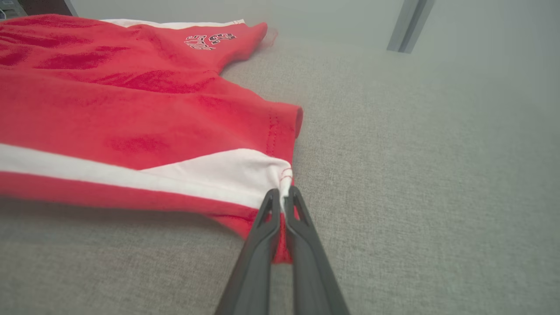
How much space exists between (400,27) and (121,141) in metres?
0.626

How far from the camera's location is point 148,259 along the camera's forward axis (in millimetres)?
116

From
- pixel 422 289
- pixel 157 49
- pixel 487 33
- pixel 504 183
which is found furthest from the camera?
pixel 487 33

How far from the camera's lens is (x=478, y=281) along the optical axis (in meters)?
0.114

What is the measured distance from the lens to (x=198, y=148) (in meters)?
0.134

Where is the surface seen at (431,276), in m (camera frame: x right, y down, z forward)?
(0.083, 0.054, 0.115)

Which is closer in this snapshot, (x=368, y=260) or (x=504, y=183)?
(x=368, y=260)

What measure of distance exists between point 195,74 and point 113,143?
0.092 meters

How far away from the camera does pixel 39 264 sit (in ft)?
0.370

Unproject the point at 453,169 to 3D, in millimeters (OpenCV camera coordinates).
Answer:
(130, -5, 158)

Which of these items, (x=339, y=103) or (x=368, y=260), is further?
(x=339, y=103)

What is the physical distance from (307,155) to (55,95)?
186 millimetres

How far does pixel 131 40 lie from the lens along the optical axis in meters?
0.222

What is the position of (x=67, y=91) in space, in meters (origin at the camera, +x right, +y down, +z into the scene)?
(-0.154, -0.062, 0.151)

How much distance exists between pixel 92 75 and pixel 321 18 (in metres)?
0.530

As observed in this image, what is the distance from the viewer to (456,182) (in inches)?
5.97

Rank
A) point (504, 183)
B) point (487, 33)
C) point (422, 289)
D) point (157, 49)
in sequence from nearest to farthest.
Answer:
point (422, 289) → point (504, 183) → point (157, 49) → point (487, 33)

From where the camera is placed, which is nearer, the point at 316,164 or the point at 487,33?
the point at 316,164

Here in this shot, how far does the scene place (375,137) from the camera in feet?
0.570

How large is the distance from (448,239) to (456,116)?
0.451ft

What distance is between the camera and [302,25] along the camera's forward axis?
0.544 metres

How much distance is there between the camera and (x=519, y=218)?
5.40 inches

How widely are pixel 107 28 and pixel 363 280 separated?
13.31 inches
